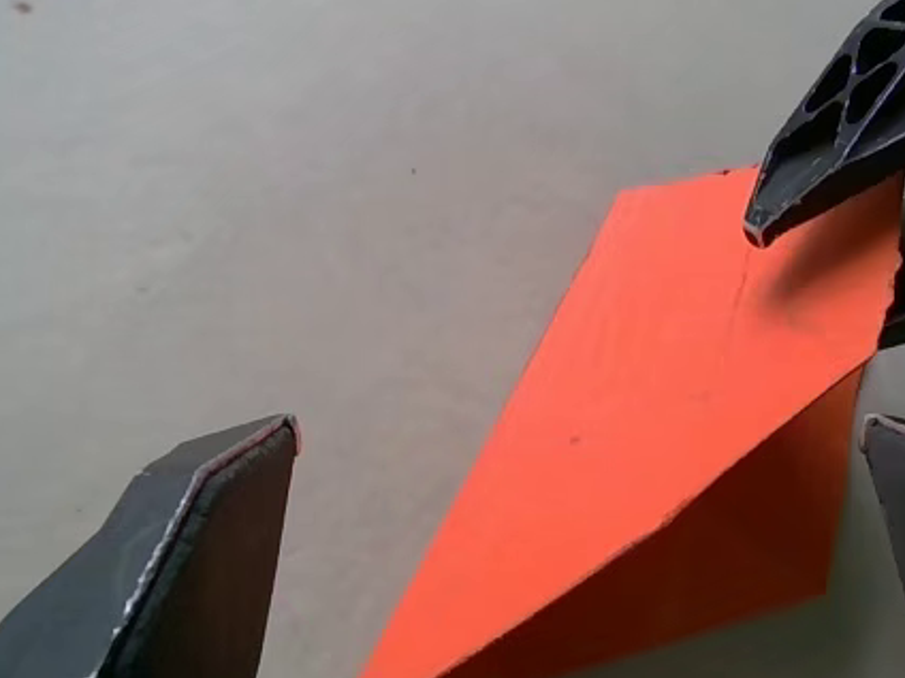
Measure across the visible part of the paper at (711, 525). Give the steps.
True span ≈ 7.5 cm
Endpoints: (503, 412), (825, 587)
Apparent span = √((825 - 503)² + (587 - 412)²) = 366 px
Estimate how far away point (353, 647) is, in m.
0.14
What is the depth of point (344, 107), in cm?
21.1
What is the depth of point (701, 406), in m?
0.14
